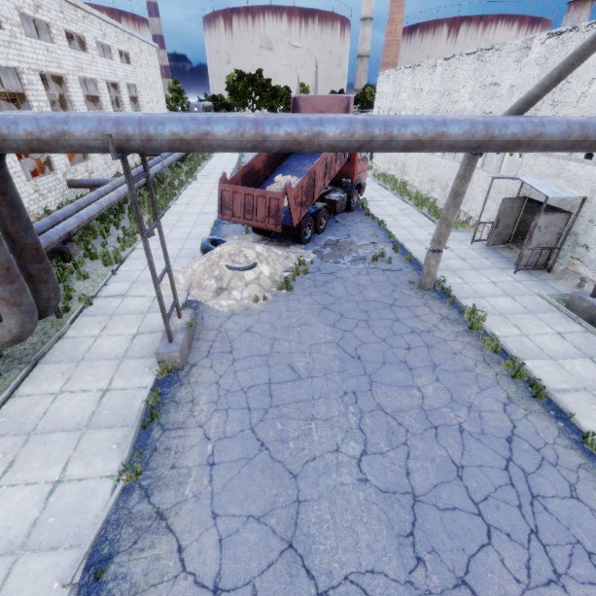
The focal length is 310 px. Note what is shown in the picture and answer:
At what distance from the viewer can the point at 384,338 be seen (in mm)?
8709

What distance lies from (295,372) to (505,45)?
17.3m

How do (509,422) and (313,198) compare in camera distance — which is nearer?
(509,422)

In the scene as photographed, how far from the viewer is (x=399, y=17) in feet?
252

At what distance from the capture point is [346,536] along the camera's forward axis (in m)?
4.78

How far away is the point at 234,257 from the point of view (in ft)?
36.3

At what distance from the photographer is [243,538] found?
4.74 metres

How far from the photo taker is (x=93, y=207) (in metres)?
14.6

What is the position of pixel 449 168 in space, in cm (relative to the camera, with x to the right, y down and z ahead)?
(903, -771, 1844)

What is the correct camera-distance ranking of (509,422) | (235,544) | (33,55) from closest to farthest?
(235,544)
(509,422)
(33,55)

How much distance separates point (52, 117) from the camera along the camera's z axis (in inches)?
191

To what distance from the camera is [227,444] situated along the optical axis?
5.99 meters

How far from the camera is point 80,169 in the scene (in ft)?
68.8

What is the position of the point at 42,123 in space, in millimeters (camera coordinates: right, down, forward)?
(-4000, -2727, 4808)

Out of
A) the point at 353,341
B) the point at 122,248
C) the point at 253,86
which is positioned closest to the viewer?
the point at 353,341

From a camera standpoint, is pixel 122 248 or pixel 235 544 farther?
pixel 122 248

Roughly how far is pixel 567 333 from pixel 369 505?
7978mm

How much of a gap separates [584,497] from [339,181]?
15928 mm

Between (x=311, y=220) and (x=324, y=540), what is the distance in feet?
38.2

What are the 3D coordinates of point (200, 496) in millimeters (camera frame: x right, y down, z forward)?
(-1617, 3294, 5218)

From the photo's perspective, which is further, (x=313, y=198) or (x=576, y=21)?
(x=576, y=21)

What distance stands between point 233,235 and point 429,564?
44.1ft

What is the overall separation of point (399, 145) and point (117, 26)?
114ft
